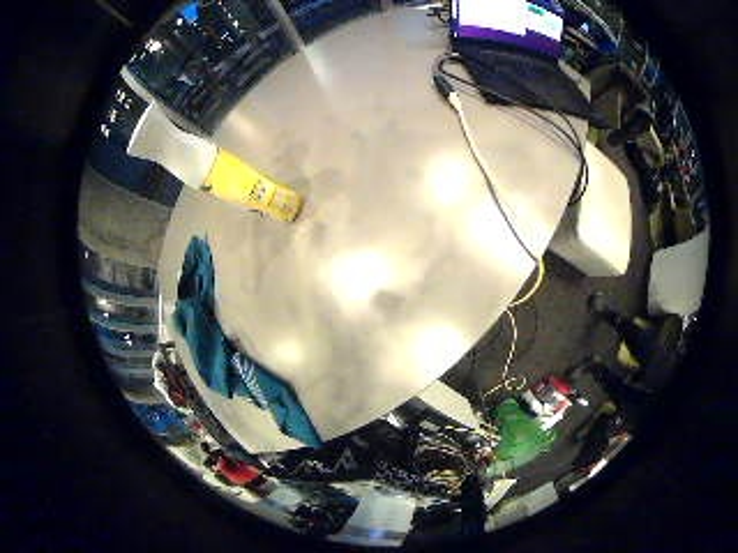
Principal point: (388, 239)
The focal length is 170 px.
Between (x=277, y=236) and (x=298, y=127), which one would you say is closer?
(x=277, y=236)

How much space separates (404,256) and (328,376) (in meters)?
0.209

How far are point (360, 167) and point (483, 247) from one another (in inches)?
8.10

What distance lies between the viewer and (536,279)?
783mm

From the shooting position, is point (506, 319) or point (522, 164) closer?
point (522, 164)

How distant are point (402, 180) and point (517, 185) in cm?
16.6

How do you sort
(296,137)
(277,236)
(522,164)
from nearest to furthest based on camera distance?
(522,164) → (277,236) → (296,137)

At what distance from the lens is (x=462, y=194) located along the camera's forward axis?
0.717 feet

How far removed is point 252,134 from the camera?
1.109 ft

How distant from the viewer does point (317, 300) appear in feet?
0.723

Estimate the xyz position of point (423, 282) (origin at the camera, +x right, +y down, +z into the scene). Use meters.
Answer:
(0.037, 0.061, 0.204)

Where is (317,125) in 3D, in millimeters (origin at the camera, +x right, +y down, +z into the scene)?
(-148, -209, 293)

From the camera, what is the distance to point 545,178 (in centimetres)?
20.2

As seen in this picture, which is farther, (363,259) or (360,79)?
(360,79)

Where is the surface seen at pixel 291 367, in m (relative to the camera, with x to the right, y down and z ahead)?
(-0.160, 0.217, 0.204)

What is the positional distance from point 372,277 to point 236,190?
0.627 feet

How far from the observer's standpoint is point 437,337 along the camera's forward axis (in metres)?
0.187

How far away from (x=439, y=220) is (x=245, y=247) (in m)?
0.341

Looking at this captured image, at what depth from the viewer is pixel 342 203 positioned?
0.244 metres

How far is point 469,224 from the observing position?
0.209 m

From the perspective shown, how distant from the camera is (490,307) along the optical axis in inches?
7.23

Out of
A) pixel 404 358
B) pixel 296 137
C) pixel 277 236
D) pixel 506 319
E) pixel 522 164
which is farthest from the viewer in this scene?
pixel 506 319

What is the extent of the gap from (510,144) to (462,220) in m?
0.159
